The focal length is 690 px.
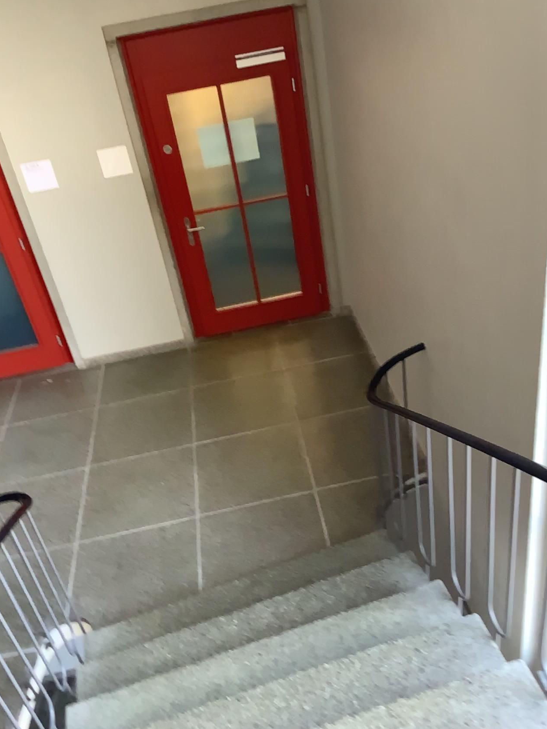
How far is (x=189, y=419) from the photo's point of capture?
16.4 ft

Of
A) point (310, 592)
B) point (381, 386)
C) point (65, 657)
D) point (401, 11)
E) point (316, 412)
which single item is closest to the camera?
point (65, 657)

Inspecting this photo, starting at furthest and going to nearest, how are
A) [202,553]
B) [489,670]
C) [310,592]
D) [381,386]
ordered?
[381,386] → [202,553] → [310,592] → [489,670]

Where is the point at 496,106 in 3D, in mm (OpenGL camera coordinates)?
(699, 810, -2144)

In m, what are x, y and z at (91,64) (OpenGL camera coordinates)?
(-1.21, 2.00, -4.58)

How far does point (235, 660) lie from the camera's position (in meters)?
2.86

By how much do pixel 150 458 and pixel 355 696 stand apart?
256cm

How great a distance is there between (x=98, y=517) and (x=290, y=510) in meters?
1.19

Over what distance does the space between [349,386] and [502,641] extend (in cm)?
263

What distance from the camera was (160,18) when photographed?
14.8 feet

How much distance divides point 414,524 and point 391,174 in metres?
1.80

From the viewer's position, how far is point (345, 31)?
3875 millimetres

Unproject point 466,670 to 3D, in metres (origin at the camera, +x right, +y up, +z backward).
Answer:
(0.67, -1.06, -2.42)

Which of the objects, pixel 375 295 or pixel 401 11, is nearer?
pixel 401 11

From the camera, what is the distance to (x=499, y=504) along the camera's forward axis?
2.52 metres

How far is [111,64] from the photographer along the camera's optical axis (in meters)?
4.60

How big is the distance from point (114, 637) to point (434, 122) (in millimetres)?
2697

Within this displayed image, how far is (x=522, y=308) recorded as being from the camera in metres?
2.27

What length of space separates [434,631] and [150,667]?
47.1 inches

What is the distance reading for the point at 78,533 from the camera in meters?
4.19

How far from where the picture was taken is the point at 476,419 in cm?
299

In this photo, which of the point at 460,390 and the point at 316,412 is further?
the point at 316,412

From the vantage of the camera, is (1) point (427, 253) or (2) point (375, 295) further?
(2) point (375, 295)
